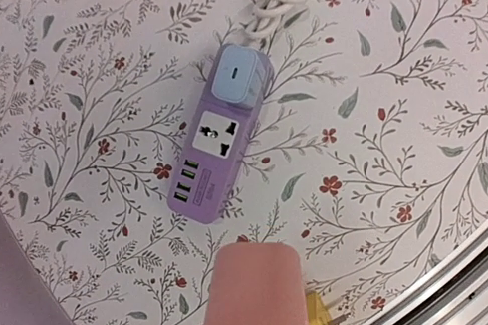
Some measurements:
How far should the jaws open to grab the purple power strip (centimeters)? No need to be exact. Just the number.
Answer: 5
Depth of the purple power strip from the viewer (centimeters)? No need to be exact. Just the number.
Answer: 29
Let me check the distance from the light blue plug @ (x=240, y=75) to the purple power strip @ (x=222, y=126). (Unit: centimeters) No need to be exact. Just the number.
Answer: 6
